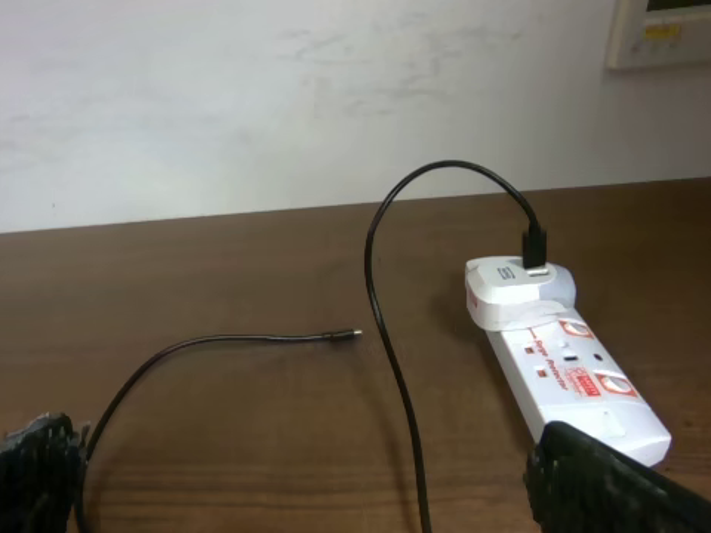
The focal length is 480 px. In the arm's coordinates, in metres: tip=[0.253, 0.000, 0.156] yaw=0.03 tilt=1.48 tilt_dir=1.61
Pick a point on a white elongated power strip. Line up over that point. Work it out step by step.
White elongated power strip: at (581, 388)
Where the gripper would land: below the image
Error right in the image ~ 0.146 m
Error up in the image ~ 0.147 m
Image right, in the arm's axes = (cos(yaw), sin(yaw)) = (cos(0.03), sin(0.03)) = (1.000, 0.030)
Image up, in the arm's axes = (-sin(yaw), cos(yaw)) = (-0.030, 1.000)
Move = error right * image right + error up * image up = 0.146 * (1.000, 0.030) + 0.147 * (-0.030, 1.000) = (0.142, 0.151) m
Target = tip + move = (0.253, 0.000) + (0.142, 0.151) = (0.395, 0.151) m
Length of the move = sqrt(0.142**2 + 0.151**2) = 0.207 m
Already lined up (within 0.02 m)? 0.207 >= 0.02, so no
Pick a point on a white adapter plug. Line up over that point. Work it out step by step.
White adapter plug: at (507, 289)
Where the gripper would land: below the image
Error right in the image ~ 0.121 m
Error up in the image ~ 0.211 m
Image right, in the arm's axes = (cos(yaw), sin(yaw)) = (cos(0.03), sin(0.03)) = (1.000, 0.030)
Image up, in the arm's axes = (-sin(yaw), cos(yaw)) = (-0.030, 1.000)
Move = error right * image right + error up * image up = 0.121 * (1.000, 0.030) + 0.211 * (-0.030, 1.000) = (0.115, 0.215) m
Target = tip + move = (0.253, 0.000) + (0.115, 0.215) = (0.368, 0.215) m
Length of the move = sqrt(0.115**2 + 0.215**2) = 0.244 m
Already lined up (within 0.02 m)? 0.244 >= 0.02, so no
